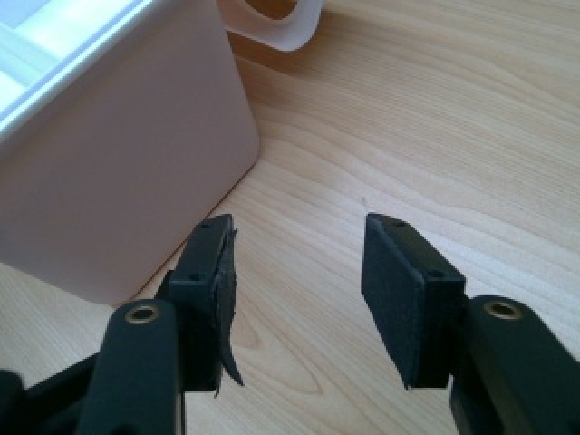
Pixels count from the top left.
I'm trying to figure out if the point at (x=477, y=140) or the point at (x=98, y=202) is closer to the camera. Which? Use a full sentence.

Of the point at (x=477, y=140) and the point at (x=98, y=202), the one in front from the camera's view is the point at (x=98, y=202).

What's the spatial distance between the point at (x=377, y=138) and the point at (x=493, y=258), in millimeters? Use a full sentence.

Going straight from the point at (x=377, y=138) to the point at (x=493, y=258) covers 100 mm.

Can you tell how far the point at (x=142, y=323) is from the camera, in millimeters? Use a full sentence.

The range from the camera to the point at (x=142, y=323) is 65 mm.

Find which of the point at (x=377, y=138) and the point at (x=73, y=104) lies farther from the camera. Use a full sentence.

Comparing the point at (x=73, y=104) and the point at (x=377, y=138), the more distant object is the point at (x=377, y=138).

Please tell me the depth of the point at (x=2, y=191) as seen from the camera. (Unit: millimeters) Tell me briefly.

The point at (x=2, y=191) sits 132 mm from the camera.

The point at (x=493, y=258) is how far from the camera, in millimeters? Use a full sentence.

The distance from the camera to the point at (x=493, y=258) is 211 mm.

Not the pixel distance, the real one: how far is the point at (x=98, y=202) from the point at (x=2, y=191), in millimeters? Use a full sentence.

The point at (x=2, y=191) lies at a distance from the point at (x=98, y=202) of about 42 mm.

